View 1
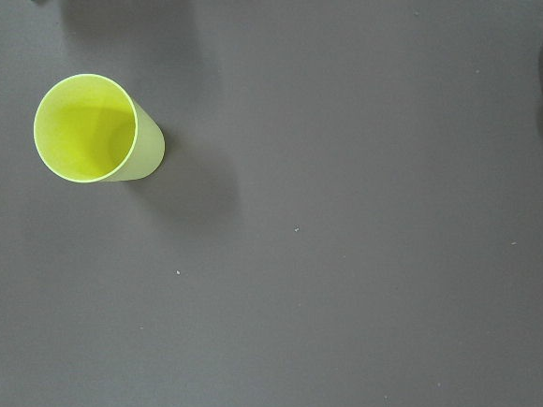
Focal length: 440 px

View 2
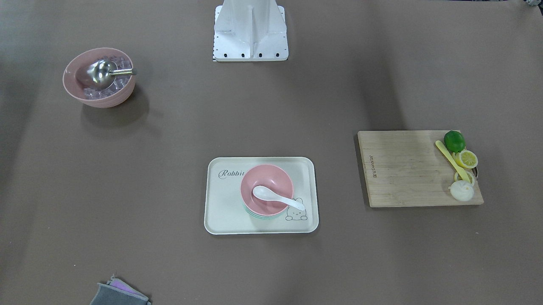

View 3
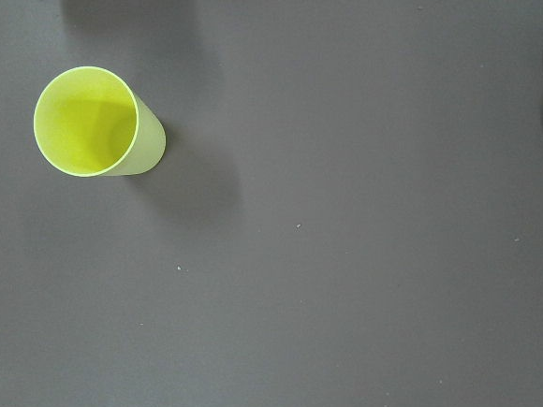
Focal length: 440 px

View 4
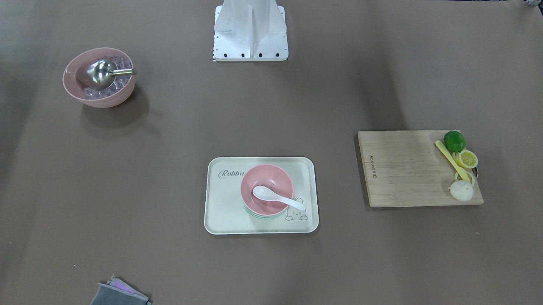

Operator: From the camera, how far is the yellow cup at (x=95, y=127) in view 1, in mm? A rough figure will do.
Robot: 357
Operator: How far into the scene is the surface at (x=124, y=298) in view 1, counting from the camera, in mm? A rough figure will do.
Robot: 372
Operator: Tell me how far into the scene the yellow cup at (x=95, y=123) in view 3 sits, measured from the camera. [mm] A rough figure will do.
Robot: 355
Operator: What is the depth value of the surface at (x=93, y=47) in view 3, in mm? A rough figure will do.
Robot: 383
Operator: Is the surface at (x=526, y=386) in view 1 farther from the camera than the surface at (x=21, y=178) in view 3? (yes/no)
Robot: no
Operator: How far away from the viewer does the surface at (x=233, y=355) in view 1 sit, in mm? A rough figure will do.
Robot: 360
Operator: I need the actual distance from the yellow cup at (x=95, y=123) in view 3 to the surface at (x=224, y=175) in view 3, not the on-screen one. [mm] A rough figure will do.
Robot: 111
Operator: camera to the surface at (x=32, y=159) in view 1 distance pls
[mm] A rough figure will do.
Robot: 388
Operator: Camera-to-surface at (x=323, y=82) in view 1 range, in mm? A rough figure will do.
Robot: 362
